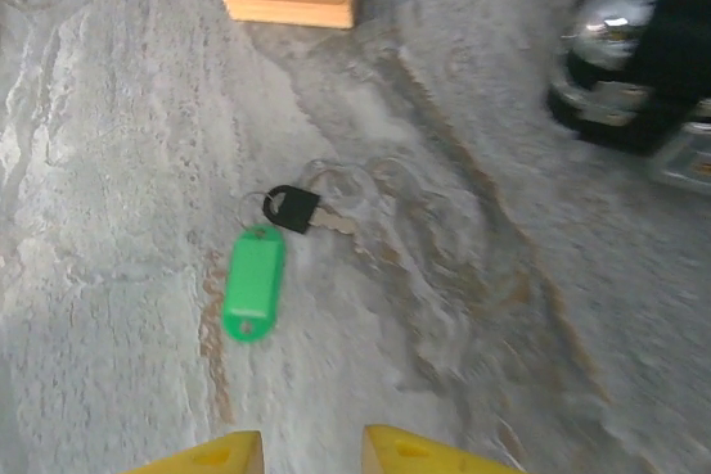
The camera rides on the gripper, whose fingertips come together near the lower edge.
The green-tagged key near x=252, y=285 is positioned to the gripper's left.
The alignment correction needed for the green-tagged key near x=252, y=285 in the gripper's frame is 2.3 cm to the left and 2.4 cm down.
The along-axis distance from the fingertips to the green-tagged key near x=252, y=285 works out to 11.2 cm.
